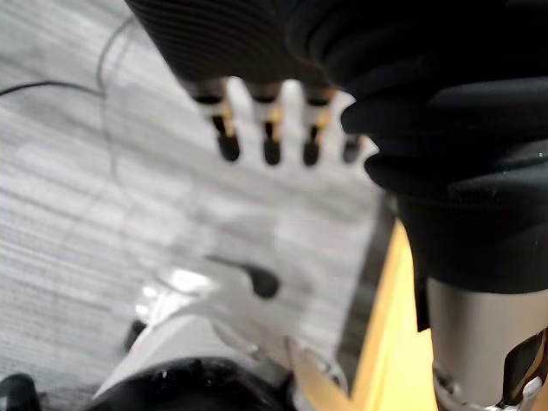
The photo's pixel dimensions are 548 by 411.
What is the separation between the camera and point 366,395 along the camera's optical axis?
420 millimetres

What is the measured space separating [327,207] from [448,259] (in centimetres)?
62.5

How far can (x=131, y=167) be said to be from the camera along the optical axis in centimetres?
54.1

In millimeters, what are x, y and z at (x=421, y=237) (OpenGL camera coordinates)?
(38, -8, -67)

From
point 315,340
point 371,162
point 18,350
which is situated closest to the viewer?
point 371,162

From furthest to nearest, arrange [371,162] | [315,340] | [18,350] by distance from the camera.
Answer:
1. [315,340]
2. [18,350]
3. [371,162]

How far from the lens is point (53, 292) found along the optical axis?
47.1 centimetres

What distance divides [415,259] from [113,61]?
684 mm

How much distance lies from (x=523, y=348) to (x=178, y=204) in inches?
22.18

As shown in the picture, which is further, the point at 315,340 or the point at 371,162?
the point at 315,340

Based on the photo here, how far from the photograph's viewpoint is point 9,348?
1.446 ft

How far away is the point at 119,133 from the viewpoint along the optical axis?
0.54 meters

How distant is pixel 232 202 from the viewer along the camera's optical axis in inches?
23.62

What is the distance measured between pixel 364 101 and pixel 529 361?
81 millimetres

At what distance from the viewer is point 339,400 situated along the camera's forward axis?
0.479 feet

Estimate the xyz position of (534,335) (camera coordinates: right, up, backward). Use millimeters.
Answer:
(64, -32, -62)

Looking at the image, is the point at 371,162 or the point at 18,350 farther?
the point at 18,350

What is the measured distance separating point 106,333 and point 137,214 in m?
0.23

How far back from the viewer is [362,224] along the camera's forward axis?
712mm

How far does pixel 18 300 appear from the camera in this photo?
0.46 metres

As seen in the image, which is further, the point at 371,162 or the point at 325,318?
the point at 325,318

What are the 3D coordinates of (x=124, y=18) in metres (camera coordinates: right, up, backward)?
(-0.317, 0.396, -0.582)

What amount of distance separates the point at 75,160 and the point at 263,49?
0.57m
